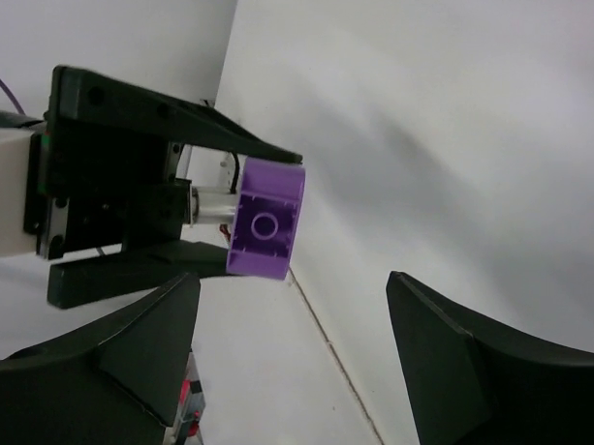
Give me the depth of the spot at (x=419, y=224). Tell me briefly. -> Looks like 13.2 inches.
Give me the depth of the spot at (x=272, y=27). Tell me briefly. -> About 22.6 inches.
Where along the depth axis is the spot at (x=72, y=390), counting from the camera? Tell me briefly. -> I'd say 2.5 inches.
